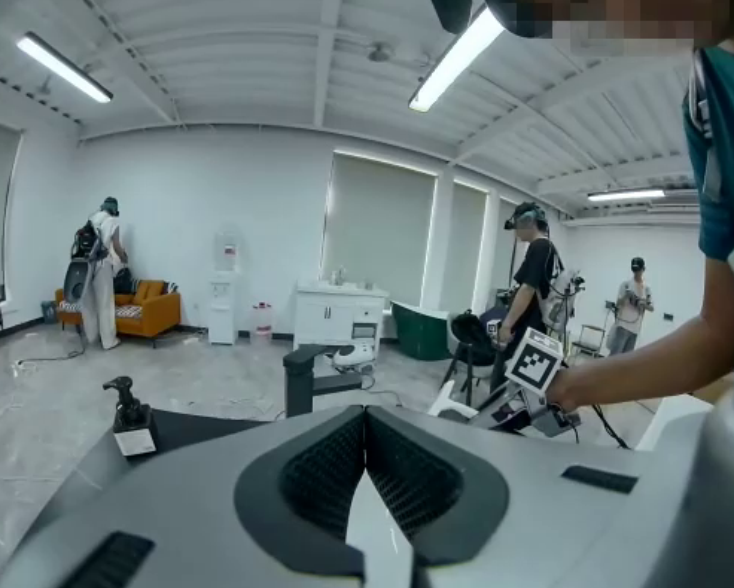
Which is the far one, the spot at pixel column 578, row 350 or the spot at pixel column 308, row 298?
The spot at pixel column 578, row 350
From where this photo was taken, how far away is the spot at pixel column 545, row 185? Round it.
About 315 cm
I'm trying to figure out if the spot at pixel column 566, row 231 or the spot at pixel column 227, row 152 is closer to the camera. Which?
The spot at pixel column 227, row 152
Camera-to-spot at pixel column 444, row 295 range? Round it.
About 360 cm
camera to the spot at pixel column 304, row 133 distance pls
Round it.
About 263 cm
